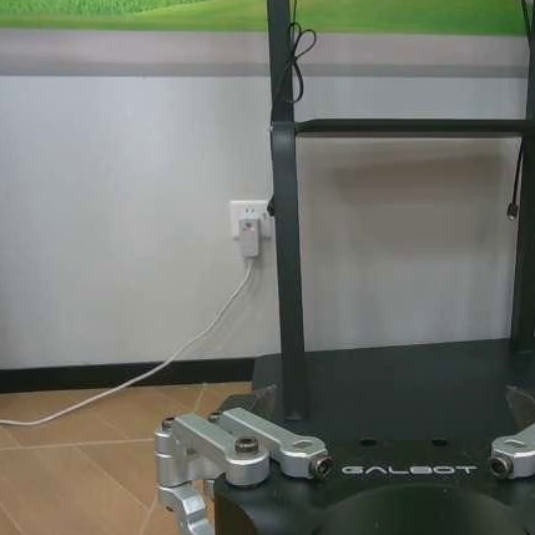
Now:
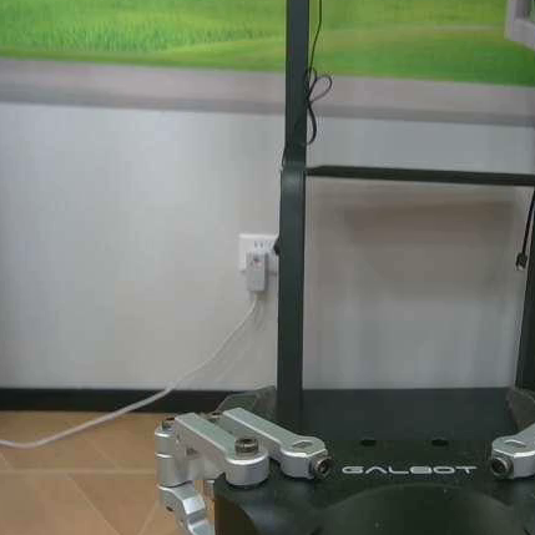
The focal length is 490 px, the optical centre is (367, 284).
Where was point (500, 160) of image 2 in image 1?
[486, 112]
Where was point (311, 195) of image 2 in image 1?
[301, 156]
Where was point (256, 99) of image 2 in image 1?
[237, 59]
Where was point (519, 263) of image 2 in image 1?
[510, 213]
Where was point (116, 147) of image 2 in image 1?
[98, 117]
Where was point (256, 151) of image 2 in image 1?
[241, 114]
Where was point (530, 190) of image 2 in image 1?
[517, 141]
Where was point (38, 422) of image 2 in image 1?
[40, 400]
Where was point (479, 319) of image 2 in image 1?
[473, 273]
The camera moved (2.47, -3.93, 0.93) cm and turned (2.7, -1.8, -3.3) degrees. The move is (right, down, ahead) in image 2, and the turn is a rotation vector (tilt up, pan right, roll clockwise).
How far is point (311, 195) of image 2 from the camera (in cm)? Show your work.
In image 1: (301, 156)
Lens distortion: small
With the camera's turn undone = (301, 156) rotated by (-2.7, 1.8, 3.3) degrees = (324, 178)
Parallax in y = 178 - 195 = -17 px
Pixels from centre = 178 - 284 = -106 px
Depth = (focal length · move down - pixels from centre · move ahead) / parallax = (490 · (-3.93) - (-106) · 0.93) / (-17) = (-1925.7 - (-98.58)) / (-17) = -1827.12 / (-17) = 107.5 cm
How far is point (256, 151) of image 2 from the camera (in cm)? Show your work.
In image 1: (241, 114)
Lens distortion: small
With the camera's turn undone = (241, 114) rotated by (-2.7, 1.8, 3.3) degrees = (268, 134)
Parallax in y = 134 - 151 = -17 px
Pixels from centre = 134 - 284 = -150 px
Depth = (focal length · move down - pixels from centre · move ahead) / parallax = (490 · (-3.93) - (-150) · 0.93) / (-17) = (-1925.7 - (-139.5)) / (-17) = -1786.2 / (-17) = 105.1 cm
